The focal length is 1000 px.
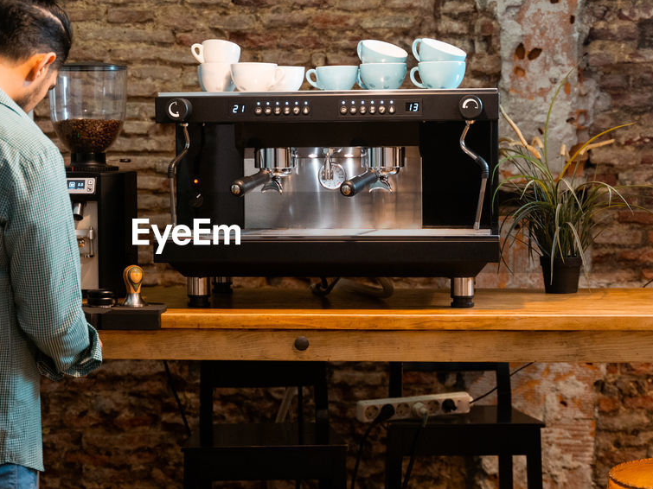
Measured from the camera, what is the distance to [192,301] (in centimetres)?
247

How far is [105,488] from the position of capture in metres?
3.10

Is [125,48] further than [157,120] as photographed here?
Yes

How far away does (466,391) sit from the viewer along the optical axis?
3051 millimetres

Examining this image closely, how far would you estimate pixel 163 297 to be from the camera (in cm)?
262

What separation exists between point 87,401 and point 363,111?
1.36 metres

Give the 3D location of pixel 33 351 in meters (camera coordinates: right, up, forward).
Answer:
(-0.52, -0.19, 1.73)

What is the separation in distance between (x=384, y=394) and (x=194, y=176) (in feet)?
3.41

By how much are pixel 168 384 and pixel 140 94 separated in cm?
90

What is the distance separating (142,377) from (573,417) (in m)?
1.32

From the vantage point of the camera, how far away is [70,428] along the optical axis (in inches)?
121

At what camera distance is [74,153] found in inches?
99.2

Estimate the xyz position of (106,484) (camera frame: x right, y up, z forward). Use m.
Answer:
(-0.69, -0.75, 3.10)

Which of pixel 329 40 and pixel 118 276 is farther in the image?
pixel 329 40

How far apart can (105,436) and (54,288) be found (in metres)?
1.57

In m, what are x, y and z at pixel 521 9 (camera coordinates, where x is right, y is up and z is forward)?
(0.57, 0.70, 2.97)

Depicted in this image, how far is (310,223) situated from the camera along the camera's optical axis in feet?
8.46

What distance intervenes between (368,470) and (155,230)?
1207 millimetres

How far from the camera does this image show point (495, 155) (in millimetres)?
2404

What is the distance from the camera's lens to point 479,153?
8.00ft

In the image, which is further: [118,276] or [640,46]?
[640,46]
